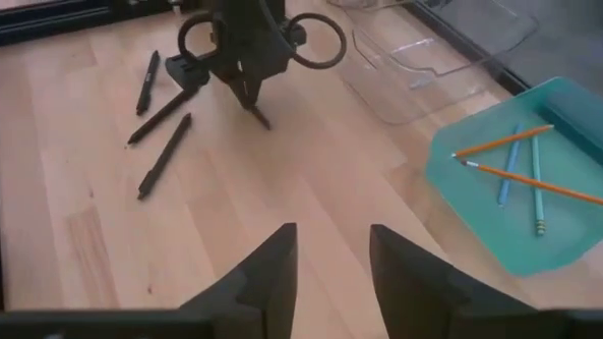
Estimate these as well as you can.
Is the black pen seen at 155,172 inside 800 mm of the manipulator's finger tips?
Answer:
yep
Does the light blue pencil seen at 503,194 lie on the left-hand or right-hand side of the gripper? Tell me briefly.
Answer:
Hmm, right.
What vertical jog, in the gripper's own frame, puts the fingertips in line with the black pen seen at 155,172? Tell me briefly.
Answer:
The gripper should go 79 mm down.
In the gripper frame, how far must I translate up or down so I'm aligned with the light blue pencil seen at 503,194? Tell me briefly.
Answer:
You'd move 105 mm down.
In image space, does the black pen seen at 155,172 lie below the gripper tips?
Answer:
Nope.
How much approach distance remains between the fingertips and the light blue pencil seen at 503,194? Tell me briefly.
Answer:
290 mm from the fingertips.
